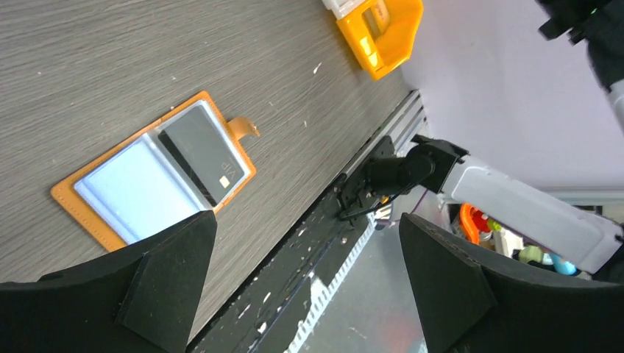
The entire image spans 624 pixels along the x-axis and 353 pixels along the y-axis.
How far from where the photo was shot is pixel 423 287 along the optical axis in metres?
0.12

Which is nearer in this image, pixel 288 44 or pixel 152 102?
pixel 152 102

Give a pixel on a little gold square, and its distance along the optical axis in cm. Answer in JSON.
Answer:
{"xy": [223, 182], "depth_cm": 32.4}

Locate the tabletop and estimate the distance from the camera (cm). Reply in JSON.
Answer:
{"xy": [110, 66], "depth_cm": 25.6}

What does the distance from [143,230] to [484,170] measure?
406 millimetres

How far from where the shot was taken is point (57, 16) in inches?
9.09

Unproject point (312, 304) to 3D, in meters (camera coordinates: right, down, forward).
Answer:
(0.000, 0.171, 0.430)

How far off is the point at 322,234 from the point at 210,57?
0.889 feet

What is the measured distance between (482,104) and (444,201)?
0.28 meters

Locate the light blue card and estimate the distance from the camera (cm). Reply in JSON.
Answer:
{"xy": [132, 193], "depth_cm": 25.8}

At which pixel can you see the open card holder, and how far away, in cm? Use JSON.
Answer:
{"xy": [73, 202], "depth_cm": 23.0}

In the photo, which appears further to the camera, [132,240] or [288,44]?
[288,44]

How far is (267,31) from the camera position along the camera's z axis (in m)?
0.39

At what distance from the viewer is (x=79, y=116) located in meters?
0.24

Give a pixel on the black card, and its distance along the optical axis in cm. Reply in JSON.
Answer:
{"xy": [202, 151], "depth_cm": 30.7}

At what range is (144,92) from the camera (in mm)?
276

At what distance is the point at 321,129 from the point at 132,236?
287mm

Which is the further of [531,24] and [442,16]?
[442,16]

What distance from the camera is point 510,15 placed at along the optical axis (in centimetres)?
57.3

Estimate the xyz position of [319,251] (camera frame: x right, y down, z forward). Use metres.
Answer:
(0.011, 0.104, 0.448)

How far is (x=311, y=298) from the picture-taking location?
1.405ft

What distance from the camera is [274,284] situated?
382 mm
